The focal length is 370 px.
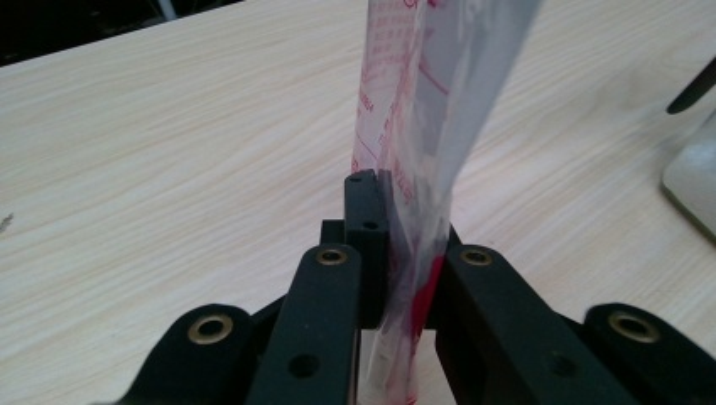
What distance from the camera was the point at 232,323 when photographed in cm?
6.2

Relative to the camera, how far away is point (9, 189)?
232mm

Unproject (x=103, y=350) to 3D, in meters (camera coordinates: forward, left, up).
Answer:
(0.165, 0.115, -0.067)

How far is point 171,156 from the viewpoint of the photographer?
0.25 meters

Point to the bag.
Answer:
(431, 118)

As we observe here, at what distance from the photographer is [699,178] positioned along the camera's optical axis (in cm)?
19.1

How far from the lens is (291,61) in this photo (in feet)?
1.05

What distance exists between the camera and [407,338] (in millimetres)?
78

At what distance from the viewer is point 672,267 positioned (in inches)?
7.12

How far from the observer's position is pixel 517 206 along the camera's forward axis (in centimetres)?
20.9

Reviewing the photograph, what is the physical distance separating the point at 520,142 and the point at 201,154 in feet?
0.70

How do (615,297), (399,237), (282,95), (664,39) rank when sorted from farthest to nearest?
(664,39) > (282,95) > (615,297) > (399,237)

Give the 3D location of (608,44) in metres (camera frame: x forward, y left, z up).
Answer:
(0.321, -0.222, 0.140)

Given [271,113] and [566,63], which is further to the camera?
[566,63]

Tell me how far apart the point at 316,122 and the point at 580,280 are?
0.19 metres

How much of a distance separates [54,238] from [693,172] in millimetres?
352

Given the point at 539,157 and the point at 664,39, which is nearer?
the point at 539,157

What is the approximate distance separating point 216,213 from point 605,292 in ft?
0.68
